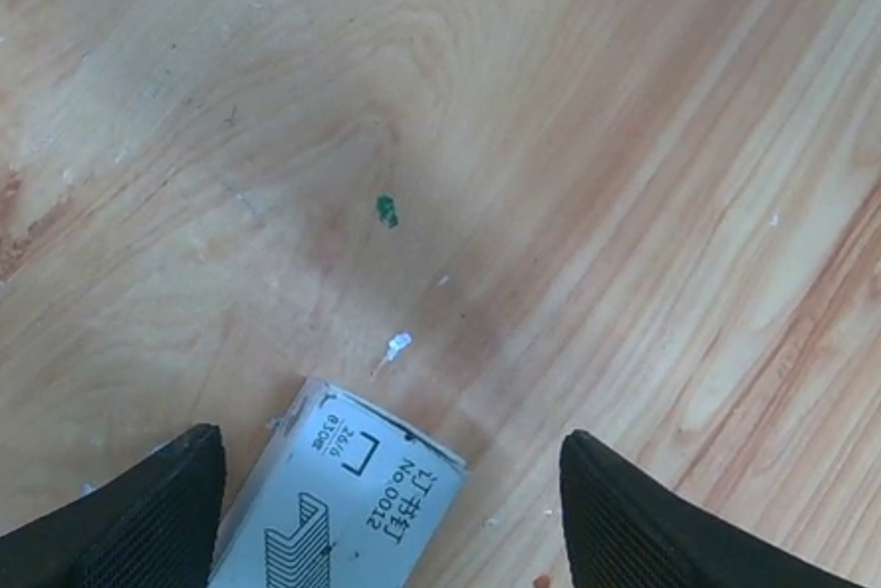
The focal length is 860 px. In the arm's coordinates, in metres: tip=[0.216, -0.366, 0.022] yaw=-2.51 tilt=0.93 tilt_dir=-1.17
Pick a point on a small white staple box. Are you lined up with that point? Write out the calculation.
Small white staple box: at (350, 487)
Going straight down, the gripper lands at: (388, 445)
Error right in the image ≈ -0.008 m
Error up in the image ≈ -0.006 m
Image right, in the arm's axes = (cos(yaw), sin(yaw)) = (cos(-2.51), sin(-2.51)) = (-0.807, -0.590)
Image up, in the arm's axes = (-sin(yaw), cos(yaw)) = (0.590, -0.807)
Move = error right × image right + error up × image up = -0.008 × (-0.807, -0.590) + (-0.006) × (0.590, -0.807) = (0.003, 0.010) m
New position = tip + move = (0.216, -0.366) + (0.003, 0.010) = (0.219, -0.356) m
Length of the move = √(0.003² + 0.010²) = 0.010 m
Lined up (within 0.02 m)? 0.010 < 0.02, so yes
